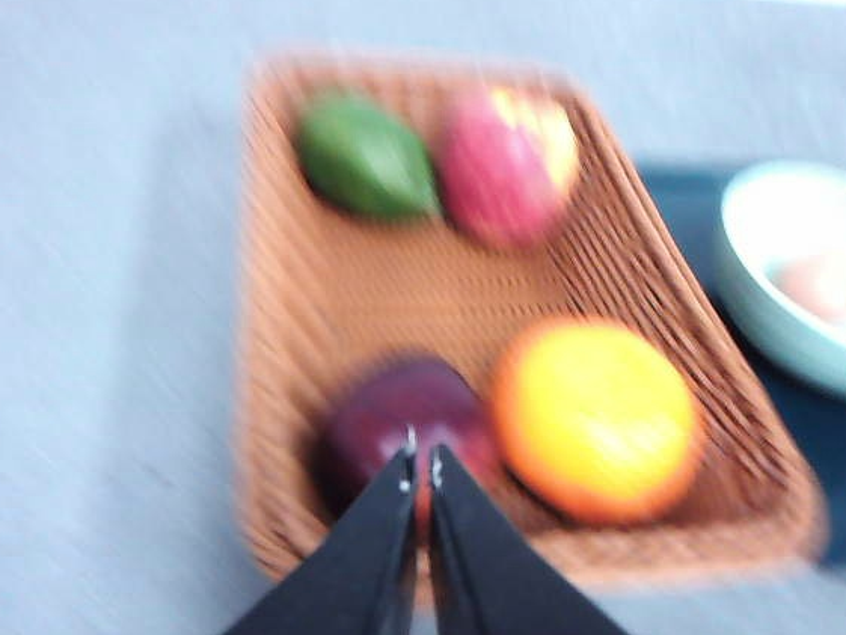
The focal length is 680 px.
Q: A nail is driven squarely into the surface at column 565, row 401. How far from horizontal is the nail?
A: 66 deg
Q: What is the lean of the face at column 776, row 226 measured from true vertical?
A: 31 deg
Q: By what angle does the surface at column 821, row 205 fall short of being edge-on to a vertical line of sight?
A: 27 deg
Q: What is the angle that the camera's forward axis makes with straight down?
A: 43 deg
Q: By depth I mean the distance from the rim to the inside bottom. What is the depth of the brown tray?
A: 0.06 m
